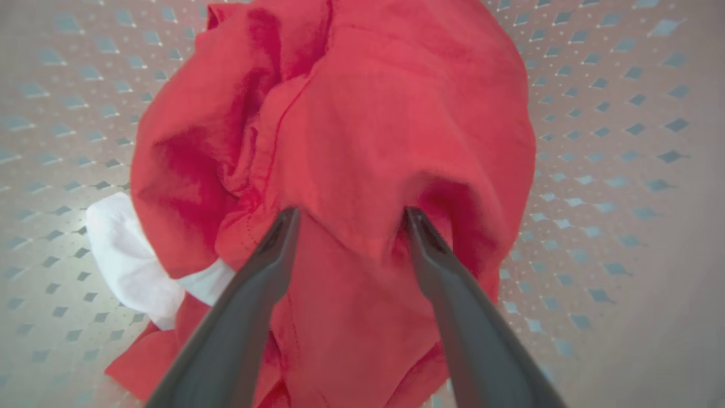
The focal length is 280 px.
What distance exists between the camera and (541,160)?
0.492 feet

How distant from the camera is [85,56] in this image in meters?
0.102

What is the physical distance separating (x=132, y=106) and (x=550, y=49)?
0.217 meters

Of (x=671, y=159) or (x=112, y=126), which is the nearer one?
(x=671, y=159)

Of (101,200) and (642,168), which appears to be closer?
(642,168)

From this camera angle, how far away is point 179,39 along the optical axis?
0.441 feet

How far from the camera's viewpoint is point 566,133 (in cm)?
14.2

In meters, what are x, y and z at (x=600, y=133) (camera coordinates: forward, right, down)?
(0.125, 0.110, -0.029)

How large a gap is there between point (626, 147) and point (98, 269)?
0.265 metres

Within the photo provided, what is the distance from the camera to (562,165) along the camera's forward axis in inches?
5.45

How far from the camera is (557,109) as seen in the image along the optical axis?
0.486 ft

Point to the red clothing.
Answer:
(363, 113)

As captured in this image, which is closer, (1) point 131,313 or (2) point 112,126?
(2) point 112,126

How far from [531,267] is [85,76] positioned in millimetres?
215

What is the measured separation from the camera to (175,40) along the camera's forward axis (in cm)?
13.2

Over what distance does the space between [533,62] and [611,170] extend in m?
0.077

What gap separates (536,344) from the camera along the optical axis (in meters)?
0.118

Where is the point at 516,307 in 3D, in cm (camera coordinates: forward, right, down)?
(13.3, 7.5, 5.5)
